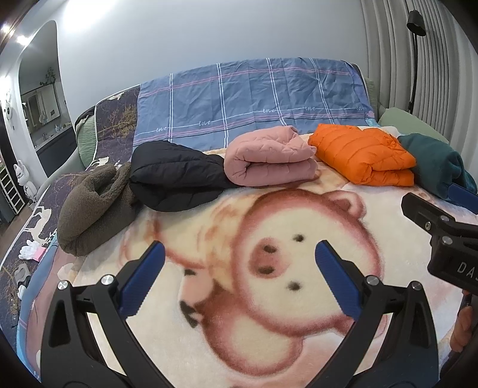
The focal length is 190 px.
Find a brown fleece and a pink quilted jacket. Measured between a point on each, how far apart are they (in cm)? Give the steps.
Brown fleece: pixel (95, 206), depth ~ 29.7 cm
Pink quilted jacket: pixel (270, 158), depth ~ 38.2 cm
Gap across the image ~ 37.9 cm
Depth gap = 38.2 - 29.7 = 8.5 cm
Straight-line distance = sqrt(gap across the image**2 + depth gap**2) = sqrt(37.9**2 + 8.5**2) = 38.8 cm
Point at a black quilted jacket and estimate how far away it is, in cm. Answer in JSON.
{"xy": [176, 176], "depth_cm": 35.7}
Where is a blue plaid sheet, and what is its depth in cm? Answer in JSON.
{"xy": [253, 98], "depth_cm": 96.6}
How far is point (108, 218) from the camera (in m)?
0.33
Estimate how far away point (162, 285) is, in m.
0.24
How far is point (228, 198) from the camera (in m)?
0.39
